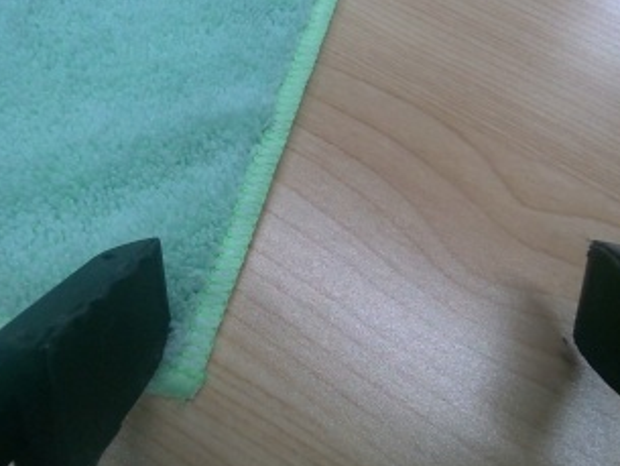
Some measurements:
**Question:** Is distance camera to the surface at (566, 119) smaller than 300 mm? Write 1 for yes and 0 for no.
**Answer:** 1

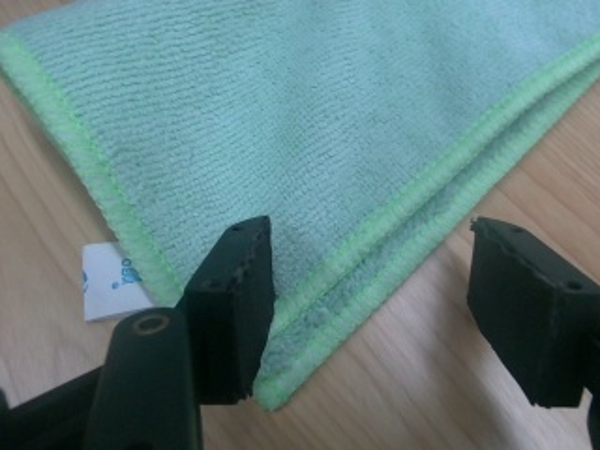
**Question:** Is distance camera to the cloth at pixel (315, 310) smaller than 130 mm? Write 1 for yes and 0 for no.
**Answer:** 1

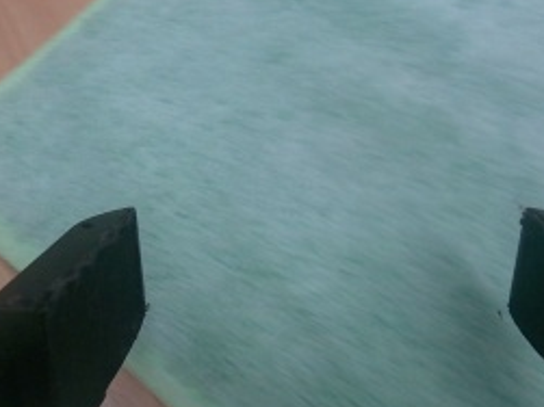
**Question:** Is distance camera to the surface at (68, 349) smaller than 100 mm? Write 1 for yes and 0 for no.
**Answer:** 1

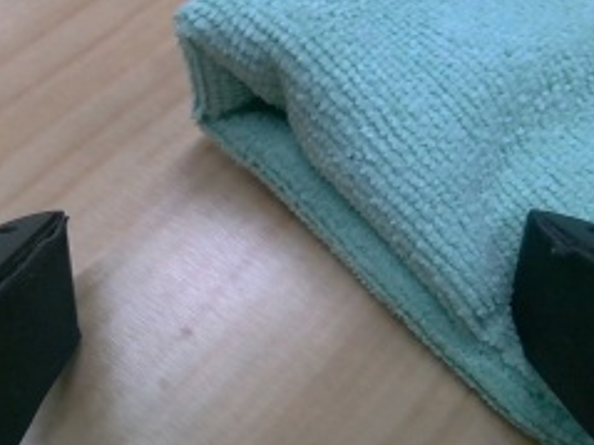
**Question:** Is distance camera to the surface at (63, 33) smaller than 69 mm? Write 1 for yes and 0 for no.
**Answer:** 0

